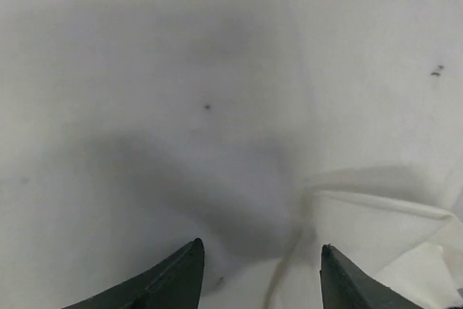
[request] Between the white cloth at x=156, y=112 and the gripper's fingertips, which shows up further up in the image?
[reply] the white cloth at x=156, y=112
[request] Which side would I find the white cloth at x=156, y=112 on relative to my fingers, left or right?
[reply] left
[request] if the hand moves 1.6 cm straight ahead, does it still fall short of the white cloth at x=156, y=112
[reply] yes
